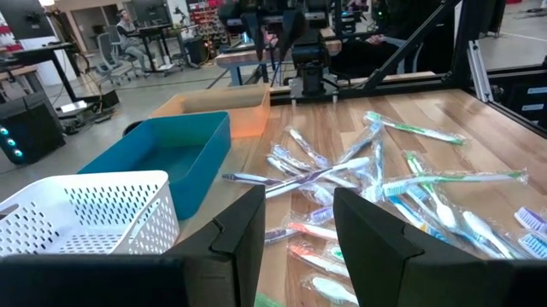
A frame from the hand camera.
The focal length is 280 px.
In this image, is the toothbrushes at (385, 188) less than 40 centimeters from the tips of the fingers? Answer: Yes
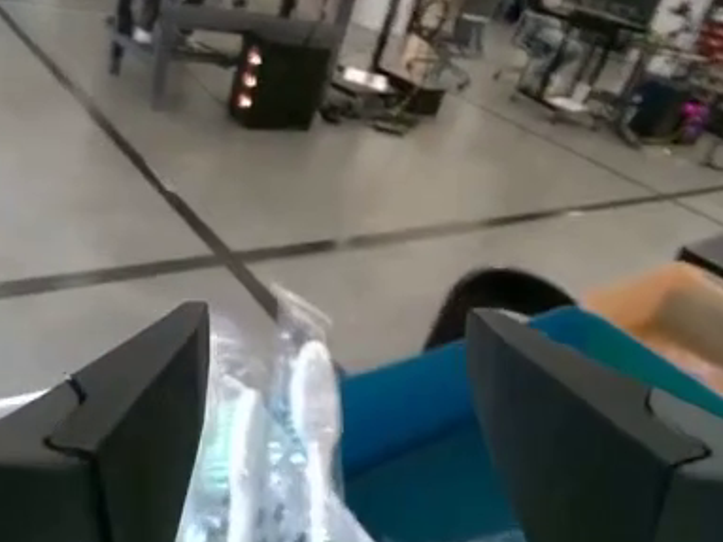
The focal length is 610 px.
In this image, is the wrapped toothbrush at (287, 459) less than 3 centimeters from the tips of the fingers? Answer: No
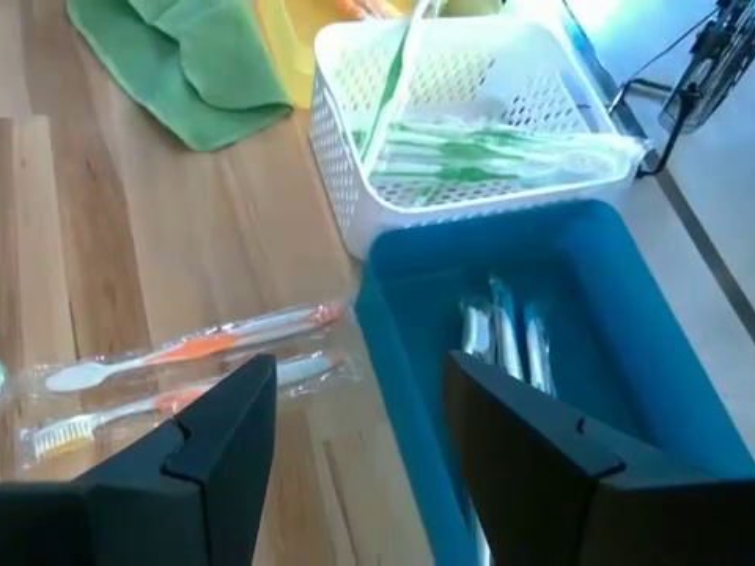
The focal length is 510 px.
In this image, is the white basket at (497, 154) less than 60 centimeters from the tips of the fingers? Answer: Yes
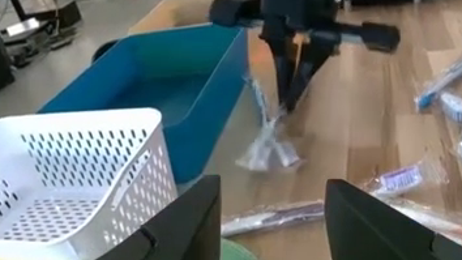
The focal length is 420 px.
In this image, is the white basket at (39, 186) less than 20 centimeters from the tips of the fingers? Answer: No
